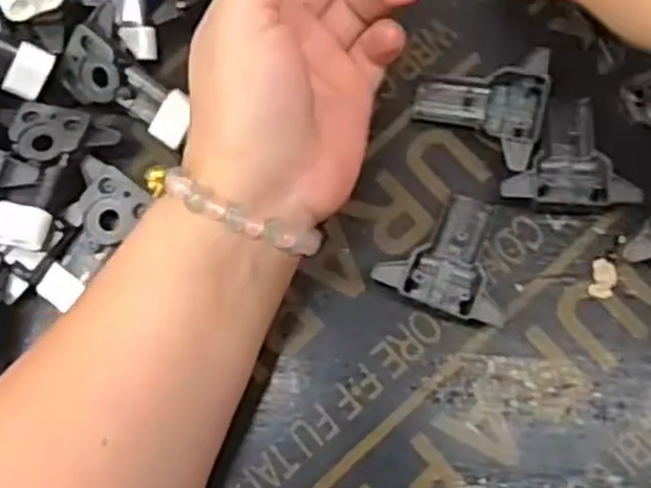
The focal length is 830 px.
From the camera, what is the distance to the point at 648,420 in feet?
1.207

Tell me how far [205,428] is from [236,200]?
0.318ft

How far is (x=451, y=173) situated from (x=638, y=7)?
0.369 ft

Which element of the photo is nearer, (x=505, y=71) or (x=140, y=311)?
(x=140, y=311)

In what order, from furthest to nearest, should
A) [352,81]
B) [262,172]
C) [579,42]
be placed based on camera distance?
1. [579,42]
2. [352,81]
3. [262,172]

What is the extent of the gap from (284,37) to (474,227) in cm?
13.0

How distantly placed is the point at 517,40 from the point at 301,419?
8.20 inches

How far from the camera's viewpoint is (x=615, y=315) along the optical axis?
0.378 metres

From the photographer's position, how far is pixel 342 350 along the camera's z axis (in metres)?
0.380

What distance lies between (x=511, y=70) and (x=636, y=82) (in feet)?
0.216

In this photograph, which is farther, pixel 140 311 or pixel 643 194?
pixel 643 194

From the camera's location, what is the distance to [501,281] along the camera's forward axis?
0.383m

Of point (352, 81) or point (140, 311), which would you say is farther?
point (352, 81)

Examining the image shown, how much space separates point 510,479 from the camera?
1.198ft

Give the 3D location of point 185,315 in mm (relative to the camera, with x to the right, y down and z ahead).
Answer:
(-53, 27, 311)

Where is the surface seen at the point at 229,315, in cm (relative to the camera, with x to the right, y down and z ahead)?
(-3.7, 2.7, 31.9)

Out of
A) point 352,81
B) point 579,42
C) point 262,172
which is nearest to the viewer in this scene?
point 262,172

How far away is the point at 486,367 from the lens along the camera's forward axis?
1.234ft

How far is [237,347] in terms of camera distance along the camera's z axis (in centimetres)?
32.8

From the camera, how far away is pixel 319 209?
0.323m

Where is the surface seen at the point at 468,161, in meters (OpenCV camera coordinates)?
(0.067, -0.039, 0.396)

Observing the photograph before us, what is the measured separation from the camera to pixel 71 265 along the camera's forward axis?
37.9cm

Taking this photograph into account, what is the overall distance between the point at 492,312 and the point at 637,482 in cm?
9.5
